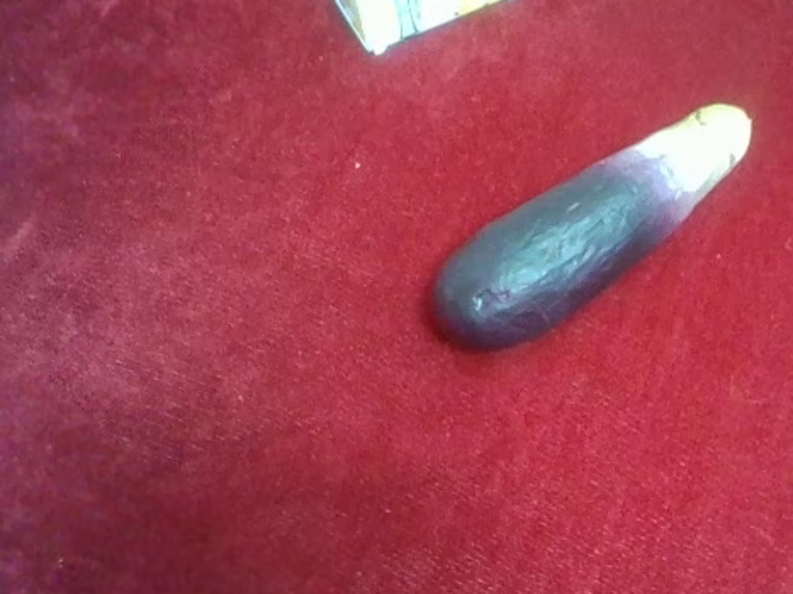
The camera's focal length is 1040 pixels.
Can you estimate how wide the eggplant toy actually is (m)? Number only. 0.039
